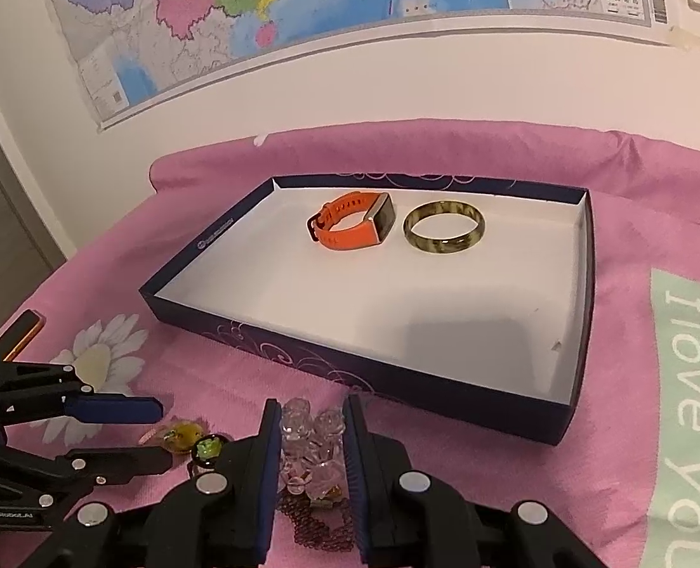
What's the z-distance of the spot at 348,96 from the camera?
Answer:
15.1 inches.
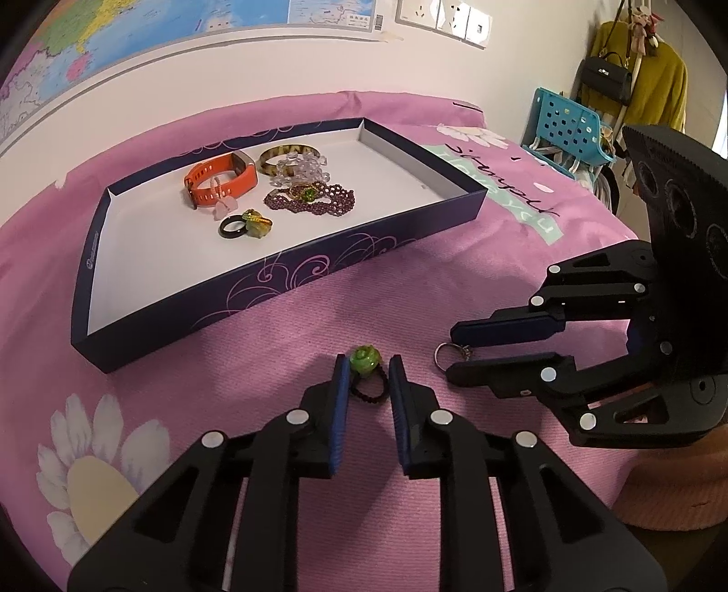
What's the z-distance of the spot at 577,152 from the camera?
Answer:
21.3 inches.
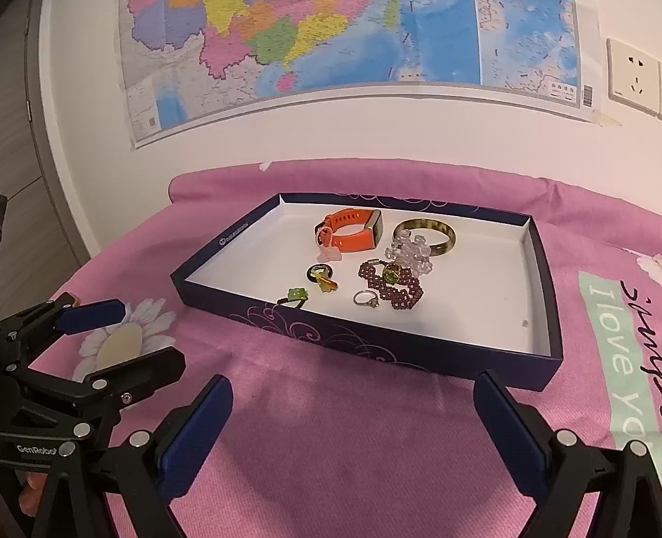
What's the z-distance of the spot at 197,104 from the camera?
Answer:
17.6 inches.
